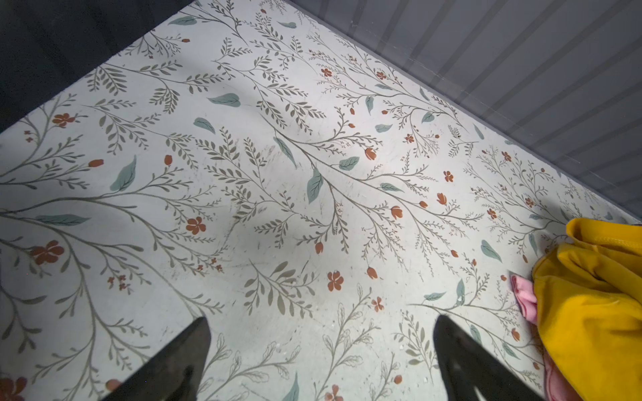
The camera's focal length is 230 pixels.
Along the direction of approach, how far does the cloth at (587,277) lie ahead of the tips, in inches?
4.7 in
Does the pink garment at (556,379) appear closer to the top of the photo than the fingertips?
No
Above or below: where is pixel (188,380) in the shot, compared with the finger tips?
Below
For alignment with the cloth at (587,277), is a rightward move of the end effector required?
Yes
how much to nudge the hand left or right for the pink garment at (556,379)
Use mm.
Right by 242 mm
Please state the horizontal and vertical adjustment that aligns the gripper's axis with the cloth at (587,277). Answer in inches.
Right by 11.6 in, down by 3.7 in
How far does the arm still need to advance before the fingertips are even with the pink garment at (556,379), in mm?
65 mm
